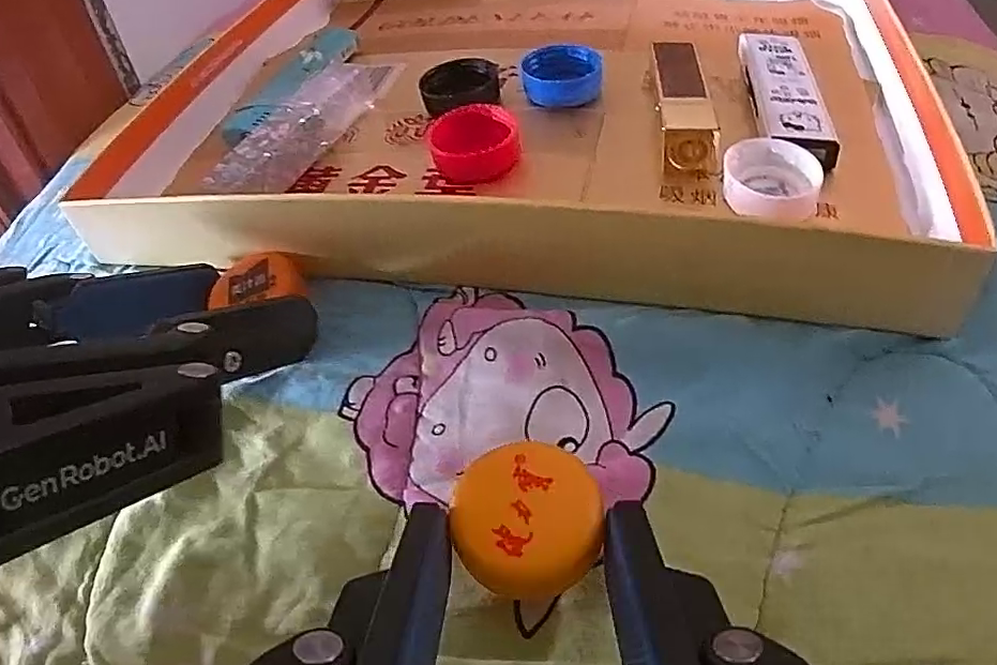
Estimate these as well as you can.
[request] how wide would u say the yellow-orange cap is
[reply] A gripper closing on the yellow-orange cap needs an opening of about 3.0 centimeters.
